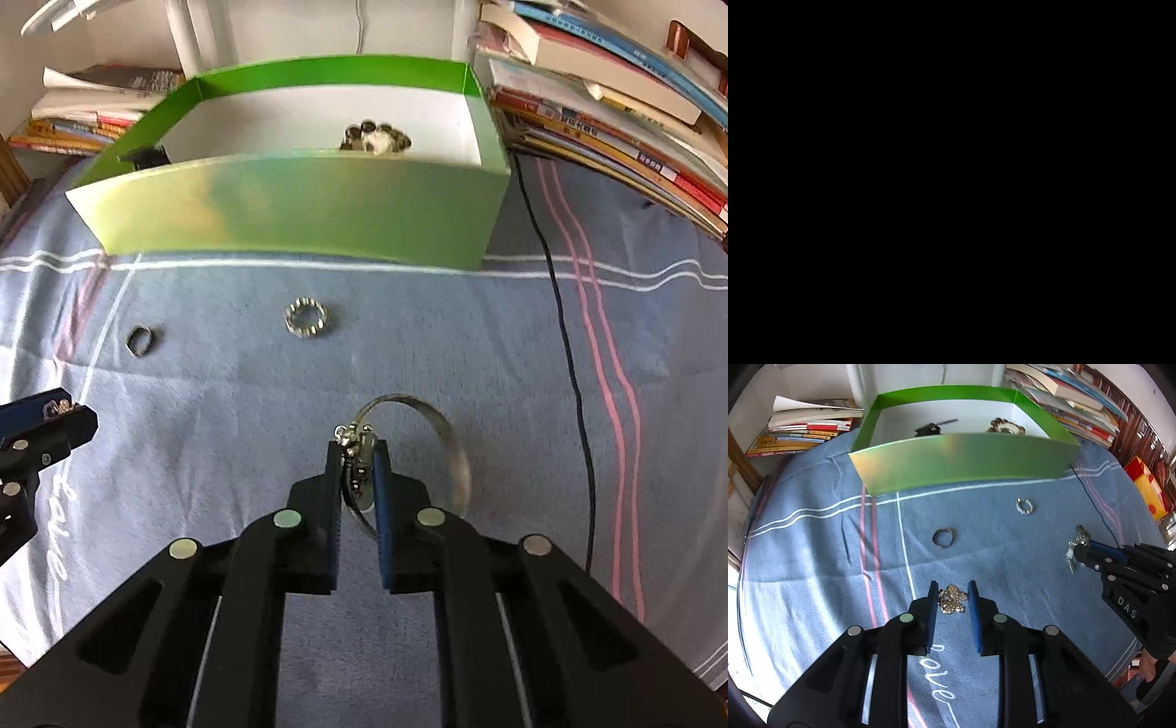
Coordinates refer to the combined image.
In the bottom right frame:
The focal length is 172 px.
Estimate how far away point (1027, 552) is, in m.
0.169
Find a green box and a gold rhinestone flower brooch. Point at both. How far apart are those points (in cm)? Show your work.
Green box: pixel (966, 459), depth ≈ 16.7 cm
Gold rhinestone flower brooch: pixel (953, 602), depth ≈ 11.9 cm
Difference in the image plane ≈ 13.1 cm
Depth difference = 16.7 - 11.9 = 4.8 cm
Total distance = √(difference in the image plane² + depth difference²) = √(13.1² + 4.8²) = 14.0 cm
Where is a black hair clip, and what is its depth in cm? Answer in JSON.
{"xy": [932, 428], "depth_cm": 13.6}
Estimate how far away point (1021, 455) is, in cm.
16.9
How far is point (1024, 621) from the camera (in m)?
0.140
